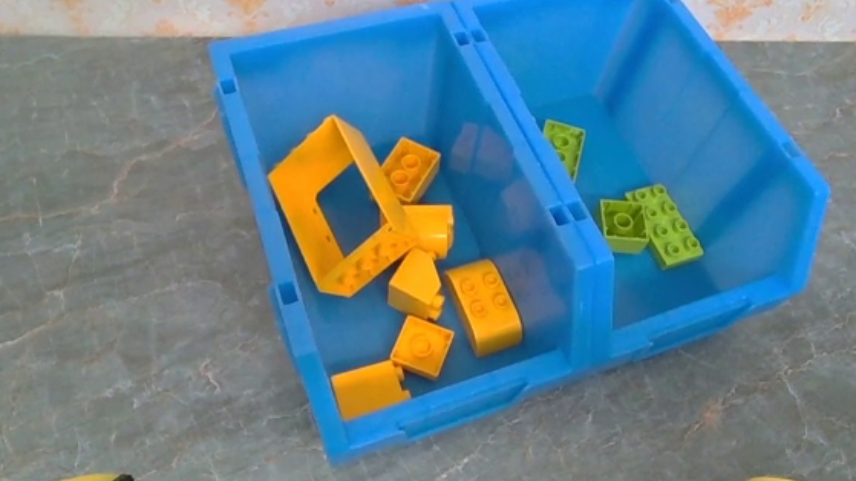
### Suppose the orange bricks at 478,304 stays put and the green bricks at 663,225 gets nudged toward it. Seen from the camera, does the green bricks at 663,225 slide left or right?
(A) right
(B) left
B

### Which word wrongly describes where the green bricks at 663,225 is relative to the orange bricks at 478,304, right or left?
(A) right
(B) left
B

